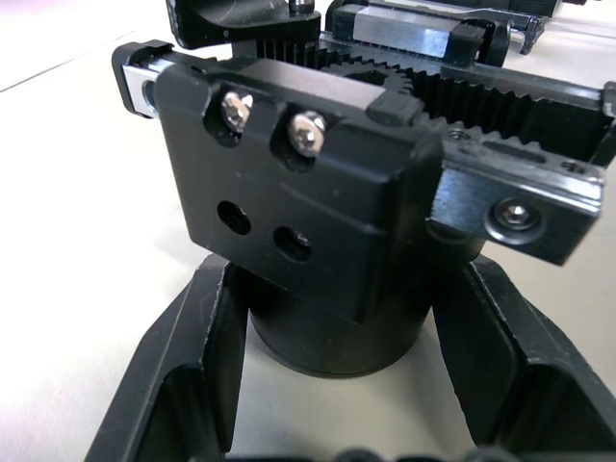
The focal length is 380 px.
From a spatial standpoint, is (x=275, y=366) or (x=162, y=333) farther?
(x=275, y=366)

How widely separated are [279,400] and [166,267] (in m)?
0.053

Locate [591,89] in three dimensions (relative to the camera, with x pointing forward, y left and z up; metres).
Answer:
(0.062, -0.047, 0.023)

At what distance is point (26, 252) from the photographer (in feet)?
0.386

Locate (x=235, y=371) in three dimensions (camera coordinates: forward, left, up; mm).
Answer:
(71, 14, -27)

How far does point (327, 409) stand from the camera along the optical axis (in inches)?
3.32

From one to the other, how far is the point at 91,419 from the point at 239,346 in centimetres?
3.9

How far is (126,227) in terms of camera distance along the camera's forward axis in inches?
4.92

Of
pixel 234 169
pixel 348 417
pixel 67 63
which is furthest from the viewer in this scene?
pixel 67 63

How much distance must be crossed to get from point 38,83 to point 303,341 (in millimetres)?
230

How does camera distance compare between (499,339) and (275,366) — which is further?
(275,366)

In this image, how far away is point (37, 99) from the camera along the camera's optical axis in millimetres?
198

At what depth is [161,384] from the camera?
5.5 centimetres

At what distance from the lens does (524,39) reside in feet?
0.822

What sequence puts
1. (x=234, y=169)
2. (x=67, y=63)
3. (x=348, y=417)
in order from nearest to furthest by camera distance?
(x=234, y=169)
(x=348, y=417)
(x=67, y=63)

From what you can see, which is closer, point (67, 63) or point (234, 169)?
point (234, 169)

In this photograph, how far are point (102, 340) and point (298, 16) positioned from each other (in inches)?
3.50

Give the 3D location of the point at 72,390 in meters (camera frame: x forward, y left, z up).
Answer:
(0.086, 0.055, -0.038)

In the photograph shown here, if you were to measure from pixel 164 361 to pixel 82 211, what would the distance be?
3.83 inches

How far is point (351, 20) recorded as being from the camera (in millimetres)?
73

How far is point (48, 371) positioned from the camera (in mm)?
90

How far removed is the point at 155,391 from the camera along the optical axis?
5.4 cm

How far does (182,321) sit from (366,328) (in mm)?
34
